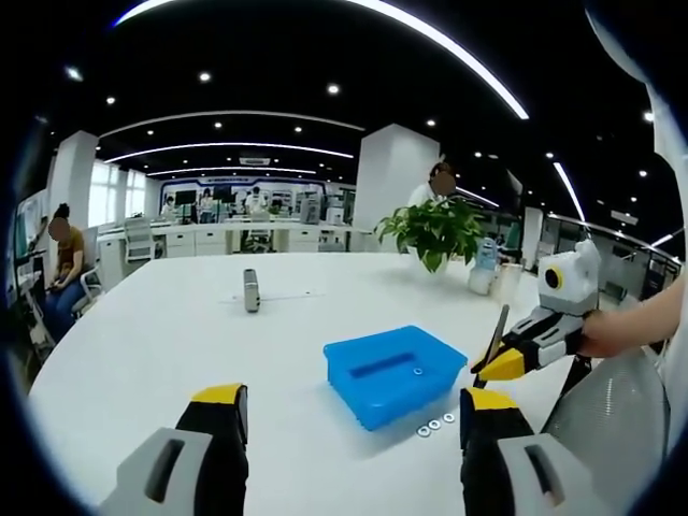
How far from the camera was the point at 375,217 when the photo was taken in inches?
124.68

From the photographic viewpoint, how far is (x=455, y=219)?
683 millimetres

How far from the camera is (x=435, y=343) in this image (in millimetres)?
319

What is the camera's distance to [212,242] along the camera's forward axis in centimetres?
208.5

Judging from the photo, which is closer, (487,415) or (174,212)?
(487,415)

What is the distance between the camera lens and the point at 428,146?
292.3 cm

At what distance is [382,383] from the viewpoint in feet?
0.945

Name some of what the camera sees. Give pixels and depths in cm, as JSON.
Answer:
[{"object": "container", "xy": [392, 371], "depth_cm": 31.5}, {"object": "washers", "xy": [430, 427], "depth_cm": 21.4}]

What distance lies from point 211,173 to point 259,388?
612.8 centimetres

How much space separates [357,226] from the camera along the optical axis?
359.8 cm

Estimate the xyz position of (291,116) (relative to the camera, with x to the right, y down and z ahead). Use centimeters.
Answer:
(-109.5, -269.8, 297.0)

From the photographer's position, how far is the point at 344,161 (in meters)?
5.052

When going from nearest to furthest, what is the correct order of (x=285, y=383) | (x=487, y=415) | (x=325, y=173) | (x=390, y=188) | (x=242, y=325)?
(x=487, y=415) → (x=285, y=383) → (x=242, y=325) → (x=390, y=188) → (x=325, y=173)

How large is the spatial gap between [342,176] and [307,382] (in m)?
5.568

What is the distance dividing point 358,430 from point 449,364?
0.526 feet

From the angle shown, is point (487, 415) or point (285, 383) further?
point (285, 383)

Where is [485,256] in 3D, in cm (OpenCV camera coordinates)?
(45.6, -7.7, 71.5)

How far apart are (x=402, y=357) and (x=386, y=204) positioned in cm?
283.5
